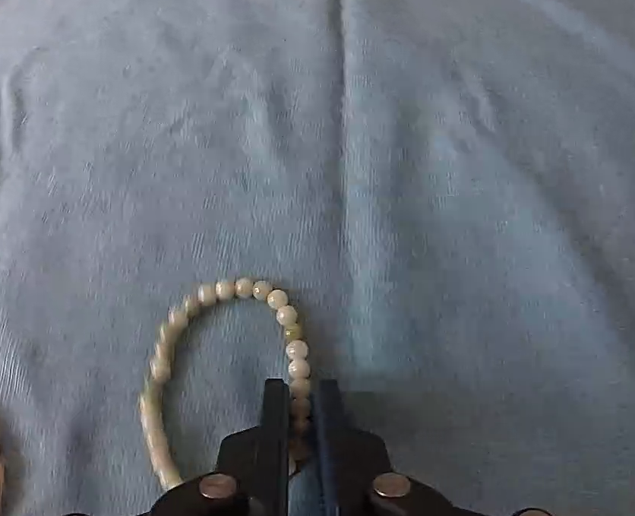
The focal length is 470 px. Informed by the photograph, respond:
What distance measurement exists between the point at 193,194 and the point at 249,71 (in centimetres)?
7.1

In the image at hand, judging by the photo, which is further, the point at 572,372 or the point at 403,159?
the point at 403,159

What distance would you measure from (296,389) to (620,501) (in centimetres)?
10.3

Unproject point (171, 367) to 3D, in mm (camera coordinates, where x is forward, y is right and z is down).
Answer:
(128, -42, 32)

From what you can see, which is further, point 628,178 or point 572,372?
point 628,178

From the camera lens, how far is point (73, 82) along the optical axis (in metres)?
0.20

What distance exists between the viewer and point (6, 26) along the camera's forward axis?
0.24 meters

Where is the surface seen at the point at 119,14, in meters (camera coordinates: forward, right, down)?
(0.232, -0.115, -0.147)

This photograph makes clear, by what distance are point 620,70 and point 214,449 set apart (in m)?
0.26

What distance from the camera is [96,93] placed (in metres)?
0.19

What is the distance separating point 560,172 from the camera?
0.525 ft

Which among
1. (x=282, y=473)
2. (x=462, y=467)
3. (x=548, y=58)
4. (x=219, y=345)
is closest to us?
(x=282, y=473)

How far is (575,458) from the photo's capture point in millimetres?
109

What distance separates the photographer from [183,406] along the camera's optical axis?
122 mm

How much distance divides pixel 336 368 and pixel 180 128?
0.373ft

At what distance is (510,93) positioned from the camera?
0.18 metres

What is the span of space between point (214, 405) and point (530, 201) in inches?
4.92

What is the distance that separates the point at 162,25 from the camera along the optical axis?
22.0cm

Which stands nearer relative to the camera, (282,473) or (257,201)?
(282,473)

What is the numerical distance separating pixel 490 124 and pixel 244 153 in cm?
9.8

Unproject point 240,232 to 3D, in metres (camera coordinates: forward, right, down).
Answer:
(0.151, -0.025, -0.008)

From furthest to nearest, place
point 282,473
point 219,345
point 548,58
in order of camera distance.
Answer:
point 548,58 > point 219,345 > point 282,473

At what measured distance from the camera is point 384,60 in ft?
0.64
